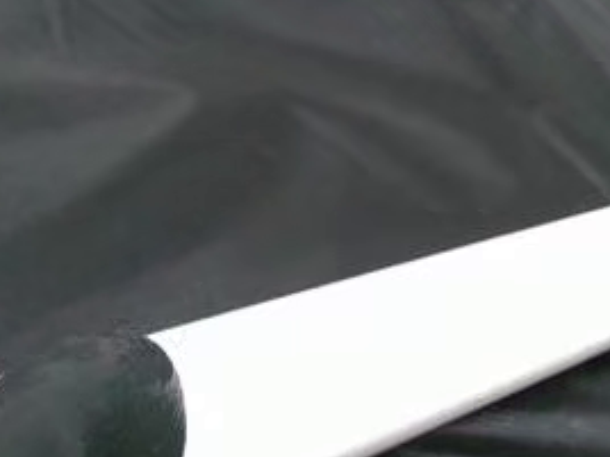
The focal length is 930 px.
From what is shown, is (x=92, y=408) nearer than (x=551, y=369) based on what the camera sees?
Yes

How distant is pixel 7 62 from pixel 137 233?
6.8 cm

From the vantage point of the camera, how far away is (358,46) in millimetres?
261

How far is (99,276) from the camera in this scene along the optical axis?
0.174 metres

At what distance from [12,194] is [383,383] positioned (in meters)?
0.087

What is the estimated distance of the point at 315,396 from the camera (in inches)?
5.43

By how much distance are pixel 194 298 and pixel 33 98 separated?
0.234 feet

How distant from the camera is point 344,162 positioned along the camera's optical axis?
0.219m

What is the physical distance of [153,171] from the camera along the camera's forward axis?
0.201 m

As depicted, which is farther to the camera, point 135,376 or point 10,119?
point 10,119

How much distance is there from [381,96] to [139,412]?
0.170 metres

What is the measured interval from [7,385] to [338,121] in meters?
0.161

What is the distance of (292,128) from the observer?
22.6 centimetres

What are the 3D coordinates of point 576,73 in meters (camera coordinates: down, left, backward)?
(-0.045, -0.080, -0.271)

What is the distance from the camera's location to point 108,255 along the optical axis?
179mm

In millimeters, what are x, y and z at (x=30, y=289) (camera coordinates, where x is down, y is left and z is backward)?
(11, 49, -169)

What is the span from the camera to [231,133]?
0.219 metres

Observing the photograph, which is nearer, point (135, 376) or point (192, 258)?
point (135, 376)

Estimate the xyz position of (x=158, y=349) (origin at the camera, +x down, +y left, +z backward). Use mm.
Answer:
(13, 15, -96)

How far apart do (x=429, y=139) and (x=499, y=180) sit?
0.021 meters

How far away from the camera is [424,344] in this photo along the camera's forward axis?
0.493 ft
